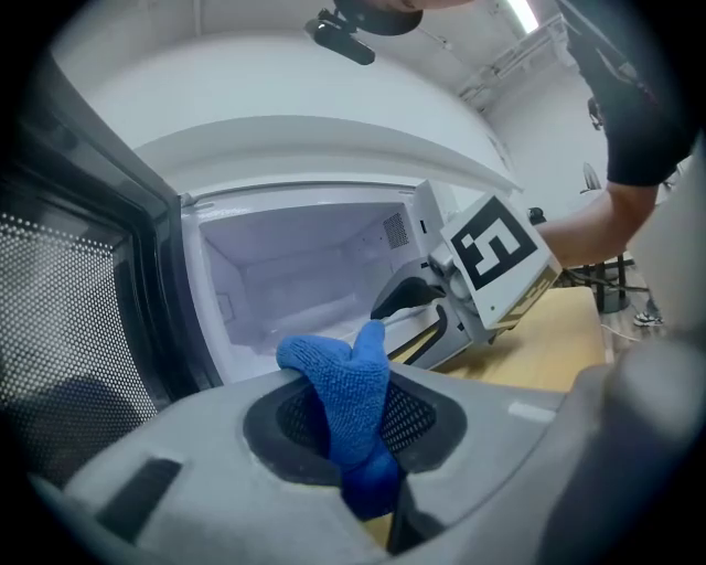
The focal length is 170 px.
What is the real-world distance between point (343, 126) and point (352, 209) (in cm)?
63.6

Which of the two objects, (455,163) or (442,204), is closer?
(442,204)

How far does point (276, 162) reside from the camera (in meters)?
0.563

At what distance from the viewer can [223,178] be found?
479mm

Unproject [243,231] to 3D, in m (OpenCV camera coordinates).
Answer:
(-0.140, -0.063, 0.185)

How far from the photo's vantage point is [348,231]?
1.213 ft

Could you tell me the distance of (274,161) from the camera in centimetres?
55.9

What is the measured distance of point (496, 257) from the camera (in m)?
0.093

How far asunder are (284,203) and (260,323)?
0.311 m

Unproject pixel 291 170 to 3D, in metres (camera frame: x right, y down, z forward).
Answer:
(-0.250, -0.449, 0.585)

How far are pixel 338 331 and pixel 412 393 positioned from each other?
21.4 cm

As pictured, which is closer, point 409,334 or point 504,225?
point 504,225

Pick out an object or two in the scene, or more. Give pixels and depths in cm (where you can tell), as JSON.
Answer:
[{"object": "cloth", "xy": [351, 408]}, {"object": "cavity walls", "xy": [297, 265], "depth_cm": 43.3}]

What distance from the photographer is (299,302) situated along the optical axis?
437 mm

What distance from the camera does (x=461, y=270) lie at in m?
0.121

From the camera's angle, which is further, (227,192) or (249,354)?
(249,354)

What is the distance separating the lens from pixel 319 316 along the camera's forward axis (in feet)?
1.428

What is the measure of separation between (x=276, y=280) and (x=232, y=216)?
0.920 ft
